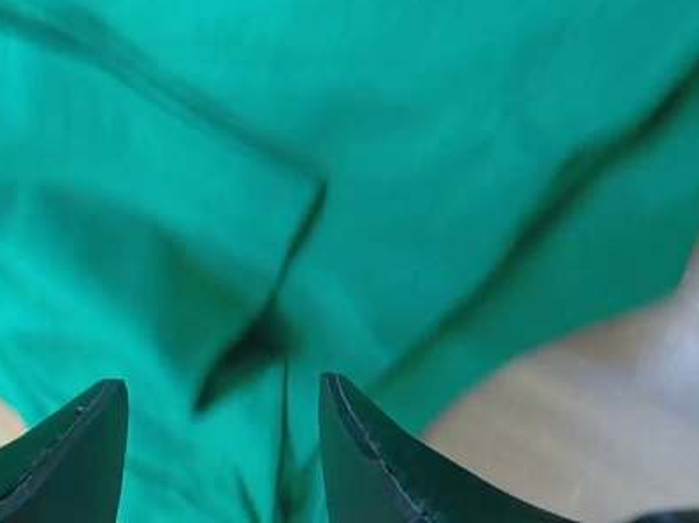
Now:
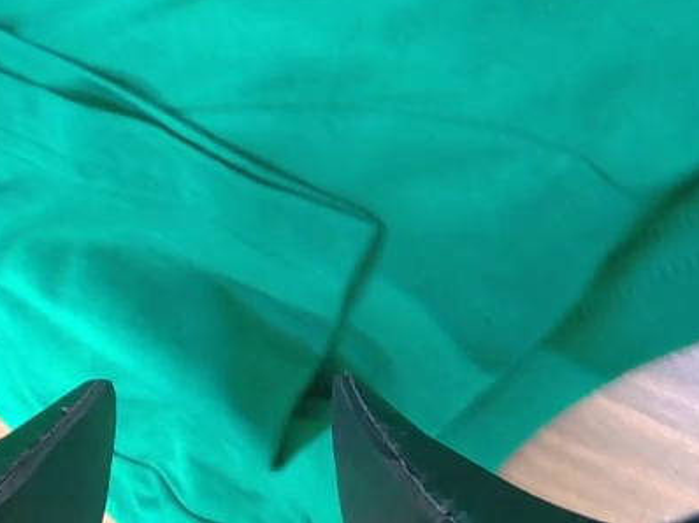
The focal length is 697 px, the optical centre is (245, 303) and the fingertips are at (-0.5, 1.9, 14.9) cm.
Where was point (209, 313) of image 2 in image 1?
[151, 260]
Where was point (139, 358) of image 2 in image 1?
[80, 301]
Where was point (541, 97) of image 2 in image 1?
[477, 59]
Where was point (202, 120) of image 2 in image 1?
[155, 65]
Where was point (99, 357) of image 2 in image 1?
[43, 297]
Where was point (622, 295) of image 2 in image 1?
[543, 262]
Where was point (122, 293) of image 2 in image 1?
[67, 235]
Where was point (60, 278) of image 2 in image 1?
[9, 215]
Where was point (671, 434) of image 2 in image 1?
[580, 405]
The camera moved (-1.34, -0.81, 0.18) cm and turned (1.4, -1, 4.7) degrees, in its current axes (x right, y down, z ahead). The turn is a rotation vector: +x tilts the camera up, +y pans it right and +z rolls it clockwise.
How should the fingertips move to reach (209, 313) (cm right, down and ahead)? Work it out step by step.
In image 1: (151, 260)
Lens distortion: small
With the camera's turn undone = (151, 260) rotated by (-1.4, 1, -4.7) degrees = (161, 284)
Disparity in x = 161 - 209 = -48 px
Pixels from centre = 161 - 245 = -84 px
Depth = (focal length × move right - pixels from centre × move ahead) / disparity = (697 × (-1.34) - (-84) × 0.18) / (-48) = (-933.98 - (-15.12)) / (-48) = -918.86 / (-48) = 19.1 cm
Right of the camera = (x - centre x) × depth / focal length = (209 - 245) × 19.1 / 697 = -1.0 cm
Down from the camera = (y - centre y) × depth / focal length = (313 - 303) × 19.1 / 697 = 0.3 cm
Offset = (right, down, depth) - fingertips = (-1.0, 0.3, 19.1) - (-0.5, 1.9, 14.9) = (-0.5, -1.6, 4.2) cm
Between the fingers? no
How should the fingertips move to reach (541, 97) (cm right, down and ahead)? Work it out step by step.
In image 1: (477, 59)
Lens distortion: small
With the camera's turn undone = (477, 59) rotated by (-1.4, 1, -4.7) degrees = (468, 58)
Disparity in x = 468 - 541 = -73 px
Pixels from centre = 468 - 245 = 223 px
Depth = (focal length × move right - pixels from centre × move ahead) / disparity = (697 × (-1.34) - 223 × 0.18) / (-73) = (-933.98 - 40.14) / (-73) = -974.12 / (-73) = 13.3 cm
Right of the camera = (x - centre x) × depth / focal length = (541 - 245) × 13.3 / 697 = 5.6 cm
Down from the camera = (y - centre y) × depth / focal length = (97 - 303) × 13.3 / 697 = -3.9 cm
Offset = (right, down, depth) - fingertips = (5.6, -3.9, 13.3) - (-0.5, 1.9, 14.9) = (6.1, -5.8, -1.6) cm
Between the fingers? no
